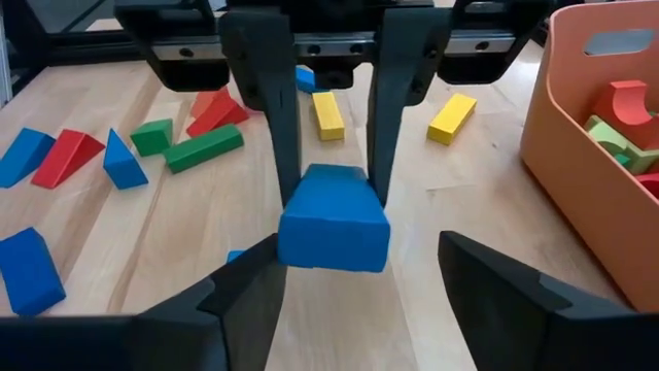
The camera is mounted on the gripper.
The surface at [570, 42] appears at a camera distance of 269 mm.
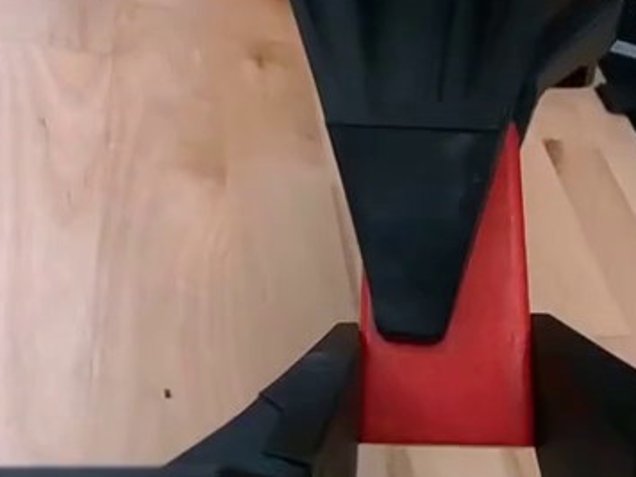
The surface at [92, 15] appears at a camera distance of 284 mm.
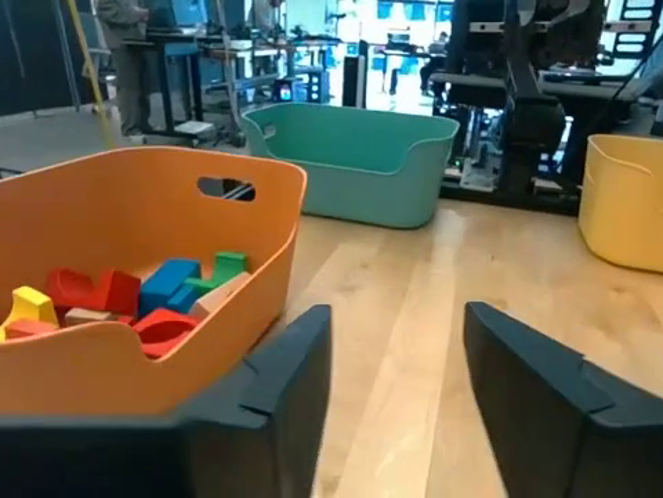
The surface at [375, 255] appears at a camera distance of 504 mm.
